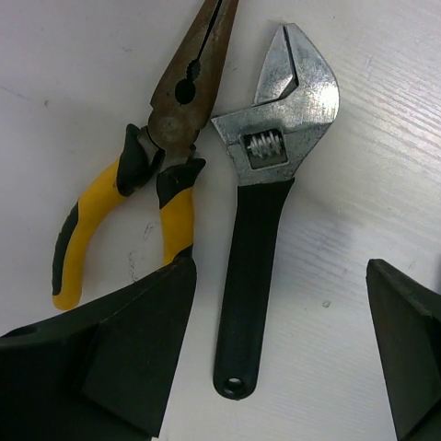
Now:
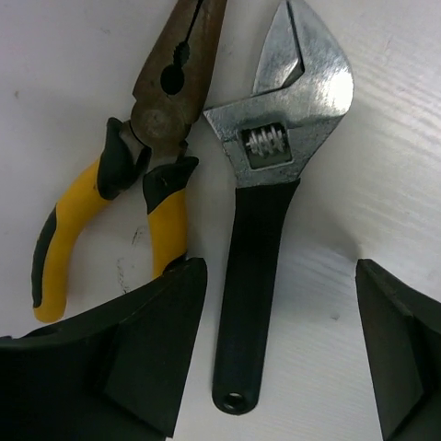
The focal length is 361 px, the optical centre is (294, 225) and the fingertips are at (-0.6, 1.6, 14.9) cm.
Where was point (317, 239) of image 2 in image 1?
[311, 232]
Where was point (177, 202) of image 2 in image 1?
[186, 198]
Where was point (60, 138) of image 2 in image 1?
[83, 142]
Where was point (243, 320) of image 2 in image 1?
[243, 307]
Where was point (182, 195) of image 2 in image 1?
[190, 192]
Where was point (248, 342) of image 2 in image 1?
[247, 328]
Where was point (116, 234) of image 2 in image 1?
[131, 227]
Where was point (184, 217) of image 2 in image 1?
[191, 212]
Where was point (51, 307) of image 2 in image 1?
[68, 295]
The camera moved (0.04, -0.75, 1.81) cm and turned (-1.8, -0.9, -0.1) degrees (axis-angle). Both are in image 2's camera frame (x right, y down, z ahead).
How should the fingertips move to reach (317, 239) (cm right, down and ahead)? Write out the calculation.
Match in image 1: (311, 232)
Lens distortion: small
Without the rotation = (311, 232) rotated by (1.8, 0.9, 0.1) degrees = (317, 221)
Disparity in y = 221 - 239 = -18 px
Pixels from centre = 221 - 225 = -4 px
Depth = (focal length * move down - pixels from centre * move ahead) / disparity = (361 * (-0.75) - (-4) * 1.81) / (-18) = (-270.75 - (-7.24)) / (-18) = -263.51 / (-18) = 14.6 cm
Right of the camera = (x - centre x) * depth / focal length = (317 - 294) * 14.6 / 361 = 0.9 cm
Down from the camera = (y - centre y) * depth / focal length = (239 - 225) * 14.6 / 361 = 0.6 cm
From the fingertips = (right, down, depth) - fingertips = (0.9, 0.6, 14.6) - (-0.6, 1.6, 14.9) = (1.5, -1.0, -0.3) cm
Between the fingers? maybe
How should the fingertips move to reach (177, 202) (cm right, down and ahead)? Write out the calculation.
Match in image 1: (186, 198)
Lens distortion: small
Without the rotation = (186, 198) rotated by (1.8, 0.9, 0.1) degrees = (192, 187)
Disparity in x = 192 - 177 = 15 px
Pixels from centre = 192 - 294 = -102 px
Depth = (focal length * move right - pixels from centre * move ahead) / disparity = (361 * 0.04 - (-102) * 1.81) / 15 = (14.44 - (-184.62)) / 15 = 199.06 / 15 = 13.3 cm
Right of the camera = (x - centre x) * depth / focal length = (177 - 294) * 13.3 / 361 = -4.3 cm
Down from the camera = (y - centre y) * depth / focal length = (202 - 225) * 13.3 / 361 = -0.8 cm
From the fingertips = (right, down, depth) - fingertips = (-4.3, -0.8, 13.3) - (-0.6, 1.6, 14.9) = (-3.7, -2.4, -1.6) cm
Between the fingers? no
